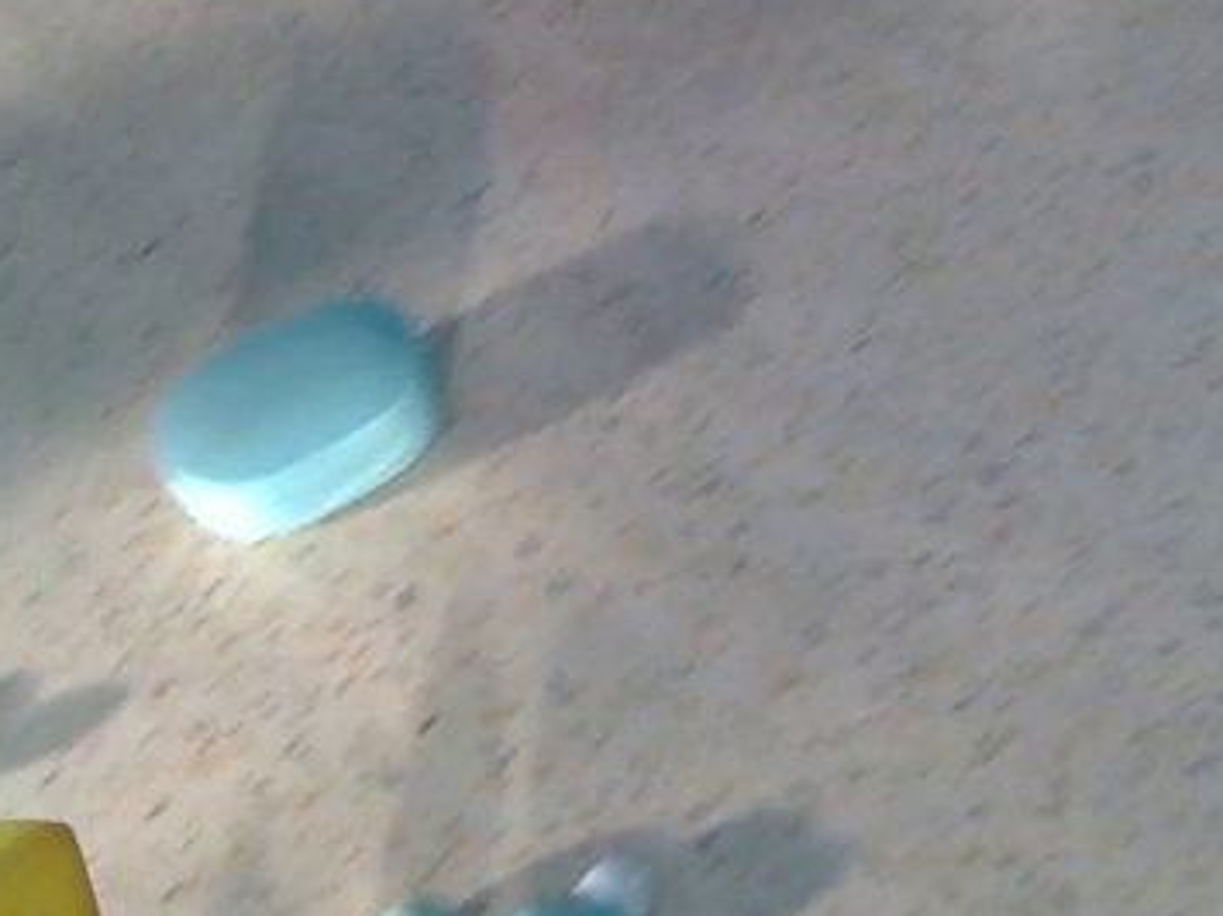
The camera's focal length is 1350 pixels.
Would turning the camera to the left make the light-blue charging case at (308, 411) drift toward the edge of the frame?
No.
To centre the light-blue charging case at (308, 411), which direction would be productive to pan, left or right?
Left.
